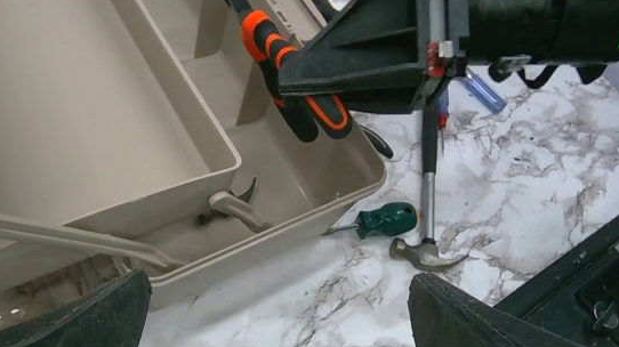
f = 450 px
1. Which direction and how far sideways to align the fingertips with the hammer?
(A) left by 12.9 cm
(B) right by 12.9 cm
(B) right by 12.9 cm
2. Depth of the black handle located at (427, 130) from the viewer?
(A) 30.4 cm
(B) 53.3 cm
(C) 17.4 cm
(B) 53.3 cm
3. Distance the end effector must still advance to draw even with the hammer?
(A) 73.5 cm
(B) 18.3 cm
(C) 36.6 cm
(B) 18.3 cm
4. Tell me the sideways offset of the black handle located at (427, 130) relative to the end effector.
(A) left by 15.9 cm
(B) right by 15.9 cm
(B) right by 15.9 cm
5. Which direction and how far sideways to align the fingertips with the green screwdriver?
(A) right by 9.9 cm
(B) left by 9.9 cm
(A) right by 9.9 cm
